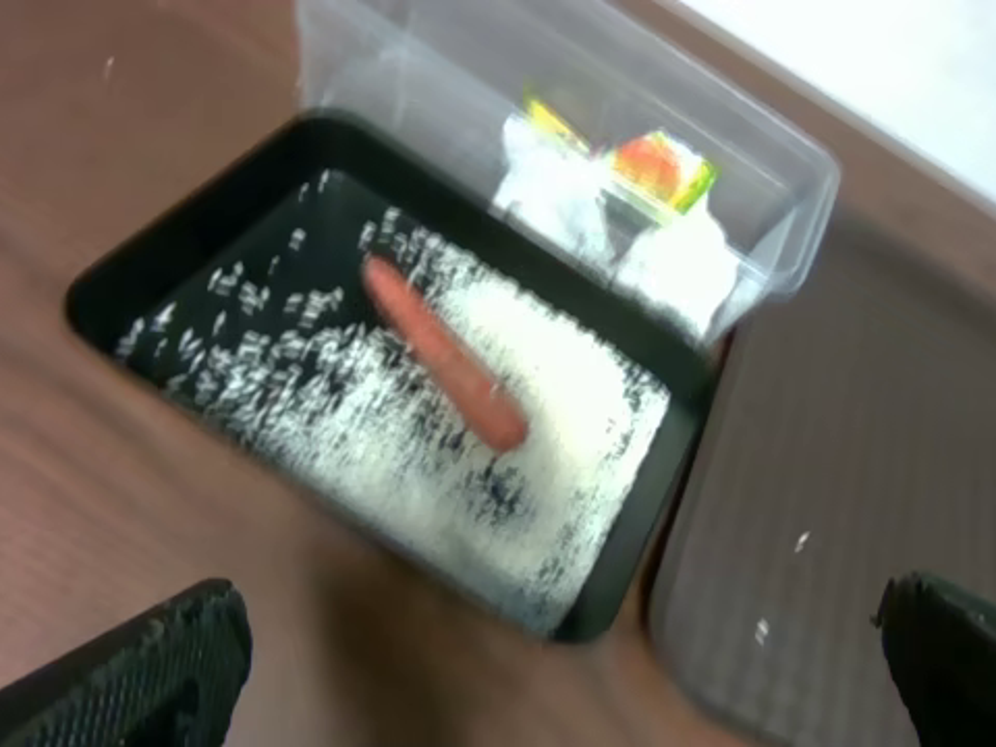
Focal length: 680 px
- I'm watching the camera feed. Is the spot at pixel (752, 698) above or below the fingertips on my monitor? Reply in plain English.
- The spot at pixel (752, 698) appears below the fingertips in the 2D image.
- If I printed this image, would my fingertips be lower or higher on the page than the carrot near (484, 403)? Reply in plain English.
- In the image, the fingertips appear lower than the carrot near (484, 403).
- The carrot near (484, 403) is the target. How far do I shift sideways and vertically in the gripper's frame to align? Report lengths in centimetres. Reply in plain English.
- Aligning the claw with the carrot near (484, 403) in the tool frame takes 3.8 centimetres to the left and 8.8 centimetres down.
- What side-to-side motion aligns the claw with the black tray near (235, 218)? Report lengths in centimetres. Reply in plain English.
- Measured sideways from the fingers, the position of the black tray near (235, 218) is 17.1 centimetres to the left.
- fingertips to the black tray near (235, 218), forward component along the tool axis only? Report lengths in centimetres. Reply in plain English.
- Only counting the approach direction, the black tray near (235, 218) is forward of the fingertip plane by 28.1 centimetres.
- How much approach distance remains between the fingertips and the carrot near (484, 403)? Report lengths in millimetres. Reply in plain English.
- The forward offset of the carrot near (484, 403) from the gripper's fingertips along the tool axis is 223 millimetres.
